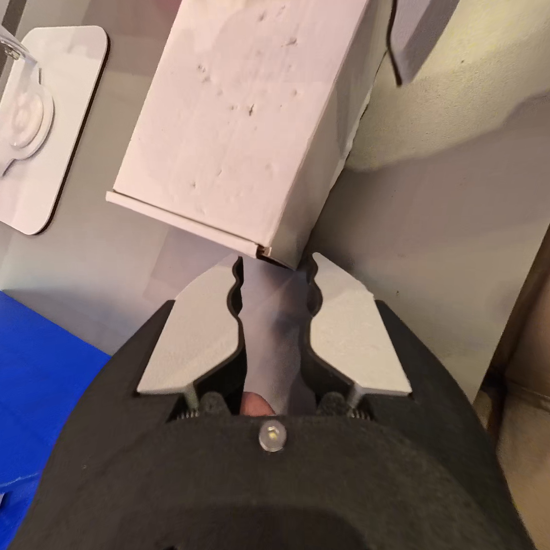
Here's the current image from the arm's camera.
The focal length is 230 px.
Query: I'd like to know which is nearer the camera: the spot at (0, 475) or the spot at (471, 184). Answer in JSON.
Result: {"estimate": "spot at (0, 475)"}
Query: the depth at the spot at (363, 27) in meters? Answer in JSON.
Result: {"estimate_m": 0.097}
Query: Depth reading at the spot at (446, 297) in meters? Answer in JSON.
Result: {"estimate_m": 0.121}
Query: How much is the distance from the spot at (132, 388) to the spot at (0, 475) in meters? Answer in JSON.
Result: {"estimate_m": 0.069}
Query: Depth reading at the spot at (320, 383) in meters? Answer in JSON.
Result: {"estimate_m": 0.071}
Query: Could you figure out which of the spot at (9, 68) and the spot at (132, 388) is farther away? Answer in JSON.
Result: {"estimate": "spot at (9, 68)"}
